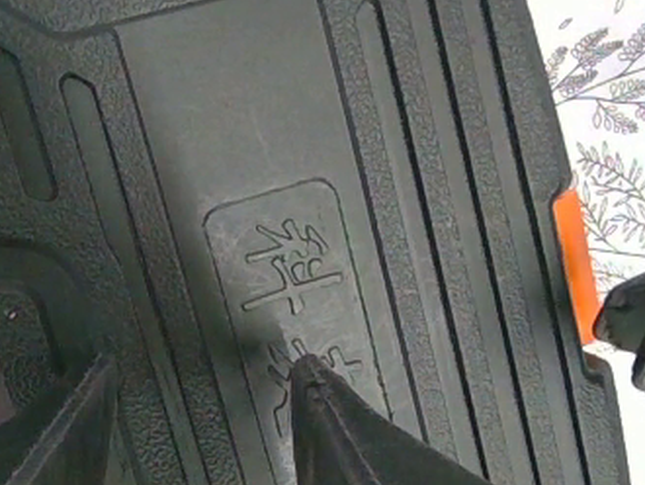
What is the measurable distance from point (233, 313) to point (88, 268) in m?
0.030

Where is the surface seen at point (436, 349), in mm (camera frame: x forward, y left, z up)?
(167, -24, -23)

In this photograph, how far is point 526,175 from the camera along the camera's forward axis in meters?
0.172

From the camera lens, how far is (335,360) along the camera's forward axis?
159mm

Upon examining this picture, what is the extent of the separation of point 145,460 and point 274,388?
0.097 ft

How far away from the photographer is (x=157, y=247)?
0.144 m

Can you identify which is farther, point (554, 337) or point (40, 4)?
point (554, 337)

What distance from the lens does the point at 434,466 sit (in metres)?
0.093

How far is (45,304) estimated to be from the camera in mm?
137

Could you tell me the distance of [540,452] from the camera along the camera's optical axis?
0.578 feet

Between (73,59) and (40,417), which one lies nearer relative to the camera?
(40,417)

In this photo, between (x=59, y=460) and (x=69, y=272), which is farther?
(x=69, y=272)

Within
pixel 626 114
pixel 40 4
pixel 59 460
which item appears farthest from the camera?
pixel 626 114

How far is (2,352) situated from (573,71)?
198mm

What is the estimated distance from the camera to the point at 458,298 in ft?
0.550

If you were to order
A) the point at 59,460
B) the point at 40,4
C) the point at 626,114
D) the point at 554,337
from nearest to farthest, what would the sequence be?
the point at 59,460 → the point at 40,4 → the point at 554,337 → the point at 626,114

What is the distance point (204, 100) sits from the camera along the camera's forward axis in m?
0.145

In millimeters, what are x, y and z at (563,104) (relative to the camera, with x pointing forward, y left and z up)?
(255, -75, 43)

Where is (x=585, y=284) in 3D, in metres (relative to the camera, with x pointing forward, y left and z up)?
(0.187, -0.061, -0.010)

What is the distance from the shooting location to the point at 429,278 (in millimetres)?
165

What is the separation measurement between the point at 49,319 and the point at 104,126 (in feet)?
0.124

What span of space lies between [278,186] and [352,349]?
0.037 m
